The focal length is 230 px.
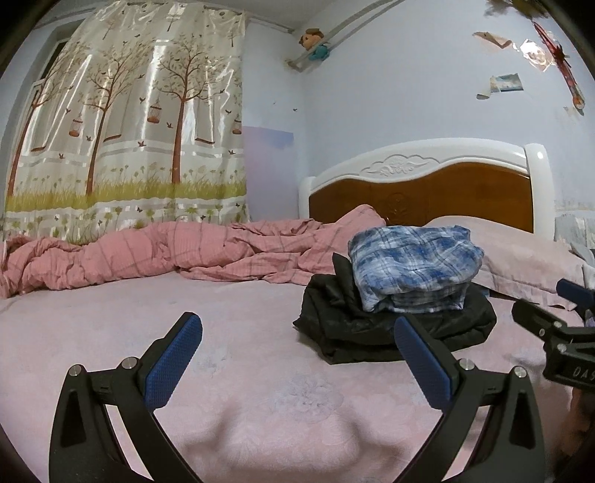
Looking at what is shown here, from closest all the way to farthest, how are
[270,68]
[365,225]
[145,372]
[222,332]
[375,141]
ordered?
[145,372]
[222,332]
[365,225]
[375,141]
[270,68]

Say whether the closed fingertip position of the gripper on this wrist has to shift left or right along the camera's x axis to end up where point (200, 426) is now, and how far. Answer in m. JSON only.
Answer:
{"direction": "left", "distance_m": 0.093}

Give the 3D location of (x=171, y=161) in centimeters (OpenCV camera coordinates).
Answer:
(-63.3, -44.1, 97.5)

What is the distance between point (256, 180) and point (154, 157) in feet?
2.090

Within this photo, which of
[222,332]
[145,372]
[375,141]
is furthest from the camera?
[375,141]

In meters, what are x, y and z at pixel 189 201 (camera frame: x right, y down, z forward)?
(-0.540, -0.238, 1.053)

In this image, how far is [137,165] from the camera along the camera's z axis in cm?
81.8

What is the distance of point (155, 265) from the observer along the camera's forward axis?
0.758 m

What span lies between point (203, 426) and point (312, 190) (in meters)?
1.420

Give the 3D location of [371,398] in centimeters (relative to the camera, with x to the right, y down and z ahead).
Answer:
(8.0, 16.0, 19.6)

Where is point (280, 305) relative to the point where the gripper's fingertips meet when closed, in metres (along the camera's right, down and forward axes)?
(-0.034, 0.091, 0.363)

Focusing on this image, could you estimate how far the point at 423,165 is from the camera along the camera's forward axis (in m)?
0.842

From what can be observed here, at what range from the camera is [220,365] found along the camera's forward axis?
273 mm

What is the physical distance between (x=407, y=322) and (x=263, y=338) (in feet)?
0.976

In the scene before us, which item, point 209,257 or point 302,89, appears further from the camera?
point 302,89

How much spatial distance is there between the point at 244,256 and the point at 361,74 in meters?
1.248

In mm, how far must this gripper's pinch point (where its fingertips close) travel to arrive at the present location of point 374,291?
151

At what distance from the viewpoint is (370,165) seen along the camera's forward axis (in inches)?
42.84

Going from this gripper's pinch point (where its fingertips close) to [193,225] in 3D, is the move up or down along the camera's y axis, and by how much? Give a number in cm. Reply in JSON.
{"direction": "up", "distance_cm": 12.8}

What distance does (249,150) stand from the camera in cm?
129.5

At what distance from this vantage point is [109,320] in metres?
0.360

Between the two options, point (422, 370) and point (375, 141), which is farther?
point (375, 141)

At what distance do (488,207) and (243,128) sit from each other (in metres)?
1.357

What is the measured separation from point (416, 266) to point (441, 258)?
0.131 ft

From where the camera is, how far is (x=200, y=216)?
1.091 meters

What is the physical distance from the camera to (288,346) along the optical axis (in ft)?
1.070

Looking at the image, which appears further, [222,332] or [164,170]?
[164,170]
